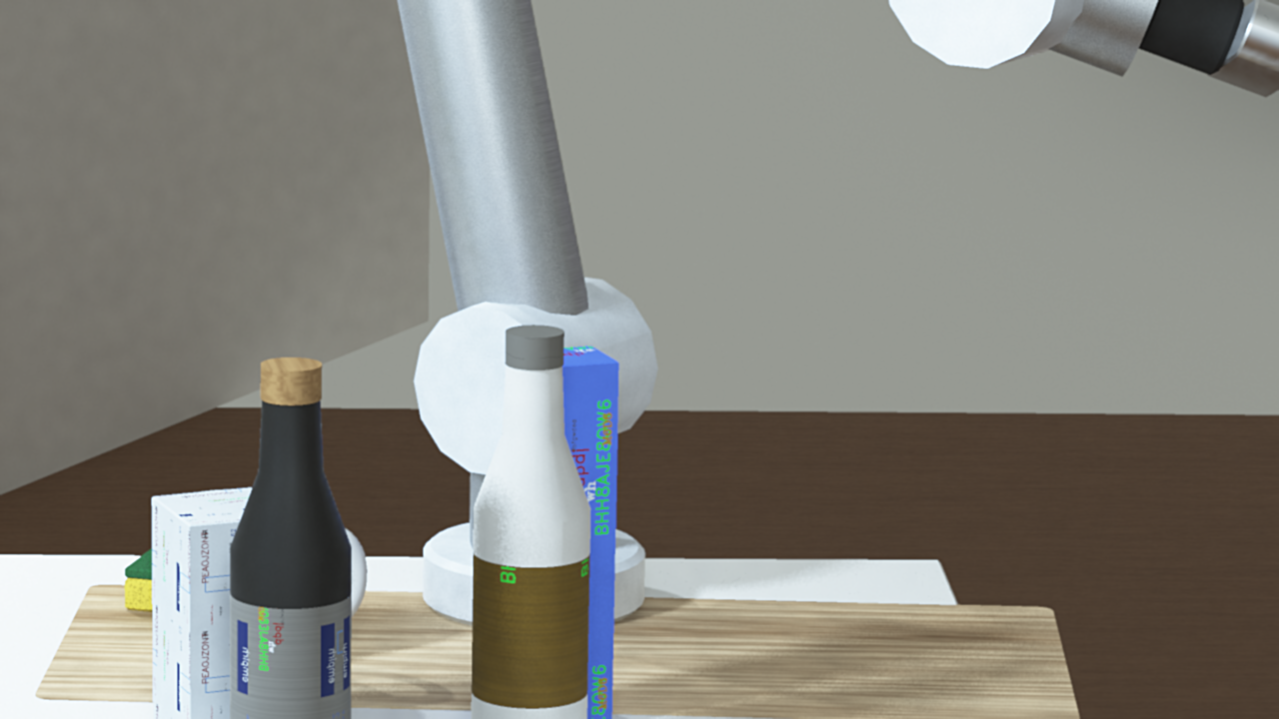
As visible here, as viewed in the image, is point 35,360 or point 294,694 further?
point 35,360

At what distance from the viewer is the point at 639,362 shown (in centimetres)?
260.1

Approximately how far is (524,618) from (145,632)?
346mm

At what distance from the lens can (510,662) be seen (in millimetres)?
2295

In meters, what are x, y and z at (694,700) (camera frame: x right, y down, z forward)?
(0.030, 0.185, 2.448)

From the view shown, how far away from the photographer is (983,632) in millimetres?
2586

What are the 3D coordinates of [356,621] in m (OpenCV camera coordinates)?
(-0.162, 0.150, 2.583)

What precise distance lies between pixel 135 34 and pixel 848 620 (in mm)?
4242

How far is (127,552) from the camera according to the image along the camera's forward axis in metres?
6.223

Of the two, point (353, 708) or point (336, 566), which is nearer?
point (336, 566)

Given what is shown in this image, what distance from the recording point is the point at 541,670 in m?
2.295

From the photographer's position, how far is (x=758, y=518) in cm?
646.4

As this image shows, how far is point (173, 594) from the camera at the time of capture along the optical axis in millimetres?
2309

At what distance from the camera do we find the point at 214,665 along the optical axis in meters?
2.298

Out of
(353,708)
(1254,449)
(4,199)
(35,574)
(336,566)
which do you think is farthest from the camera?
(1254,449)

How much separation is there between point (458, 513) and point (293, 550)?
4.265 meters

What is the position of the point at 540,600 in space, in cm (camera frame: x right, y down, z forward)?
(-5.0, 12.3, 228.7)

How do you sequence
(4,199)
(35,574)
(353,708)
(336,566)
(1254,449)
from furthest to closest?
(1254,449), (4,199), (35,574), (353,708), (336,566)

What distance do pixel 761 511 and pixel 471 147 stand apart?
13.051ft

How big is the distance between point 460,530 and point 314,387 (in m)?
0.462

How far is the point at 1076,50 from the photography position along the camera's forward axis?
2.262 metres

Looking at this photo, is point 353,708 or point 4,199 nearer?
point 353,708

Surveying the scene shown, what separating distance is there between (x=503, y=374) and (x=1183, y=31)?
1.591ft
